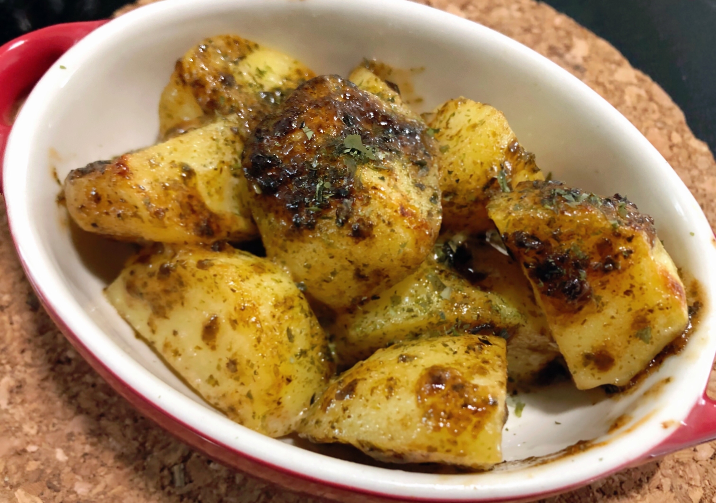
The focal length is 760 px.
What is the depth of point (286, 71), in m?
0.181
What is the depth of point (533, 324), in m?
0.159
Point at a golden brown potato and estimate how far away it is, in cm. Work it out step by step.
Position in the image: (342, 190)
Endpoints: (308, 82), (376, 293)
Size in the image = √((376 - 308)² + (293 - 82)²) = 222 px
True size ≈ 4.4 cm
Depth = focal length · true size / size in the image = 760 · 4.4 / 222 = 15.1 cm
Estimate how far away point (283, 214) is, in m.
0.149
